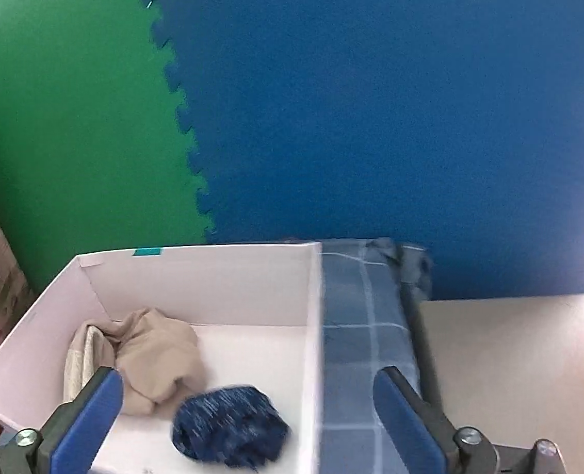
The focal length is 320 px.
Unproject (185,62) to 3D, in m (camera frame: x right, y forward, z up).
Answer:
(-0.147, 0.412, 0.270)

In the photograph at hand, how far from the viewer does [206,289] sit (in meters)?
0.336

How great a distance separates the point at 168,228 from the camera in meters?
0.562

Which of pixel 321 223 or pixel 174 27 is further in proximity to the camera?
pixel 321 223

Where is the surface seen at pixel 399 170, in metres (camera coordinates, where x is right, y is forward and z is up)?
(0.168, 0.471, 0.106)

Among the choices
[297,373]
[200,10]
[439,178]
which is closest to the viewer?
[297,373]

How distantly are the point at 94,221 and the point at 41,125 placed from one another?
234mm

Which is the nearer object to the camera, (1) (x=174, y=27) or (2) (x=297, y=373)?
(2) (x=297, y=373)

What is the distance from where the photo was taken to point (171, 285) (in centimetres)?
33.5

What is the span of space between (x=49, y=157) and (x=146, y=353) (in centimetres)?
48.2

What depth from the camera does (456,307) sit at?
1.330 ft

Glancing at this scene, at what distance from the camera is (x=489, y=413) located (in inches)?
10.23

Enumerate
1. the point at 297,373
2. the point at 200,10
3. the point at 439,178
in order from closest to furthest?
the point at 297,373
the point at 200,10
the point at 439,178

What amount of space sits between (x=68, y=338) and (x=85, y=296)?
0.062m

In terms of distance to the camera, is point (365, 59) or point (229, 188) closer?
point (365, 59)

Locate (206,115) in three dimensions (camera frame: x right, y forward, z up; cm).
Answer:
(-12.6, 46.1, 19.3)

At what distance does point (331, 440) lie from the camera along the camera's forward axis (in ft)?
0.770

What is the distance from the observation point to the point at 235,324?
0.357 m

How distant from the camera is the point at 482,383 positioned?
0.967ft

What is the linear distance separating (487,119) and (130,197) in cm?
62.7

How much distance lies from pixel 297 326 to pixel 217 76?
14.51 inches

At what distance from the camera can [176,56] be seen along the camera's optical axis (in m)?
0.406

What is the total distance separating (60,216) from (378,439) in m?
0.684
